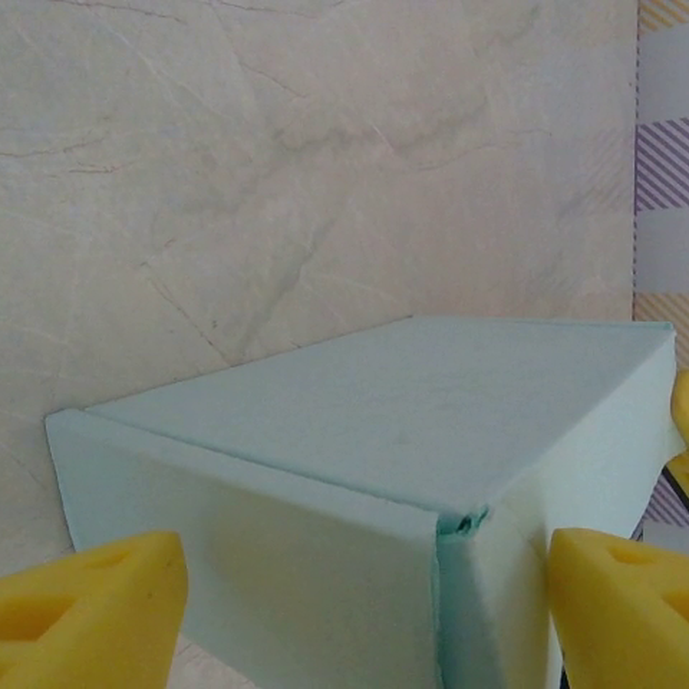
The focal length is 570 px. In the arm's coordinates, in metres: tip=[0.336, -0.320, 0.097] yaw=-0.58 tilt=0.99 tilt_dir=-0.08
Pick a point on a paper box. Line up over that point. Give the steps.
Paper box: pixel (365, 488)
Going straight down, the gripper lands at: (364, 559)
Offset right in the picture ≈ -0.007 m
Offset up in the picture ≈ 0.014 m
Picture right, in the arm's axes = (cos(yaw), sin(yaw)) = (cos(-0.58), sin(-0.58)) = (0.836, -0.548)
Picture up, in the arm's axes = (-sin(yaw), cos(yaw)) = (0.548, 0.836)
Move = offset right * picture right + offset up * picture up = -0.007 * (0.836, -0.548) + 0.014 * (0.548, 0.836) = (0.002, 0.016) m
Goal = tip + move = (0.336, -0.320) + (0.002, 0.016) = (0.338, -0.304) m
Length of the move = sqrt(0.002^2 + 0.016^2) = 0.016 m
Lined up before the move (within 0.02 m)? 0.016 < 0.02, so yes
